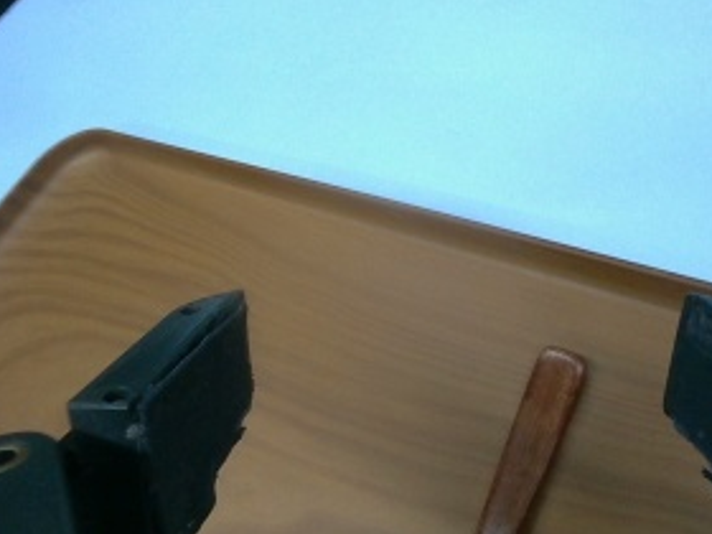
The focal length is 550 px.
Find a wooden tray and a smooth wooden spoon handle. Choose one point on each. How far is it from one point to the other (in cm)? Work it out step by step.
Wooden tray: at (410, 301), depth ≈ 21.6 cm
Smooth wooden spoon handle: at (555, 382), depth ≈ 18.4 cm
Offset in the image plane ≈ 5.5 cm
Depth offset = 21.6 - 18.4 = 3.2 cm
Straight-line distance = sqrt(offset in the image plane^2 + depth offset^2) = sqrt(5.5^2 + 3.2^2) = 6.4 cm
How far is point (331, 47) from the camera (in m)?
0.313
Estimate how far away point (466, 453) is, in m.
0.182
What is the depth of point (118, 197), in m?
0.297
